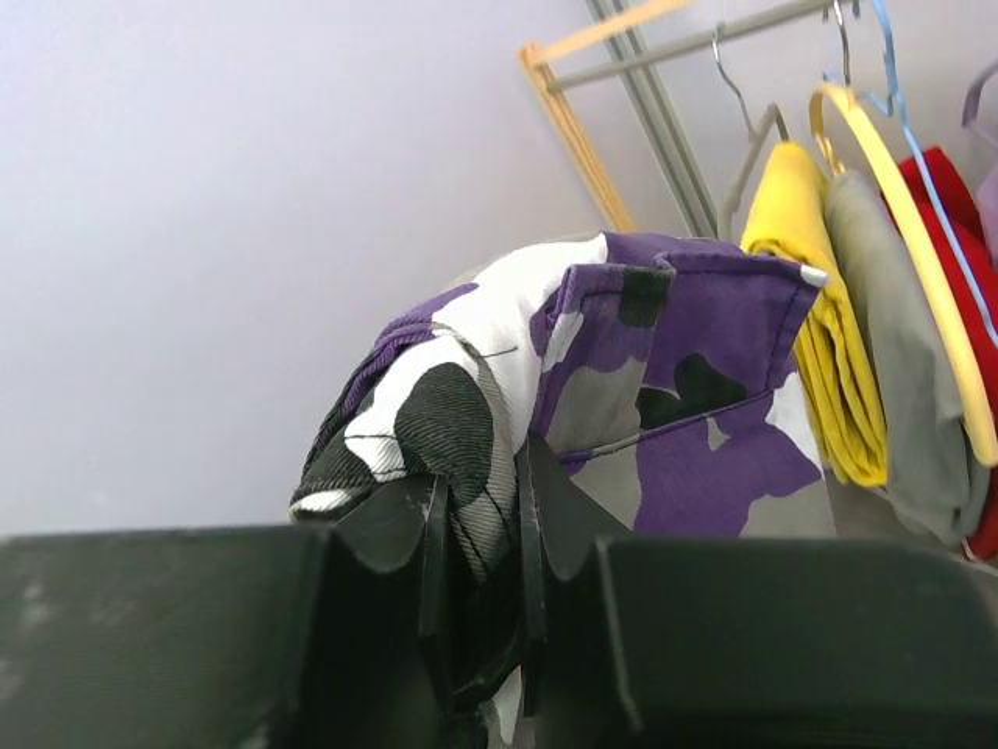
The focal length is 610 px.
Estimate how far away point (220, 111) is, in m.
0.485
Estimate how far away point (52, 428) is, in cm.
44.0
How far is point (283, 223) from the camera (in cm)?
53.2
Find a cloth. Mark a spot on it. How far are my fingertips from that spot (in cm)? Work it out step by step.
Where the fingertips would meet: at (489, 447), depth ≈ 14.9 cm
Cloth: at (937, 484), depth ≈ 44.2 cm
Forward = object depth − fingertip depth = 44.2 − 14.9 = 29.3 cm
Right of the fingertips ≈ 32.2 cm
Down from the fingertips ≈ 6.3 cm
Total distance = √(forward² + right² + down²) = √(29.3² + 32.2² + 6.3²) = 44.0 cm
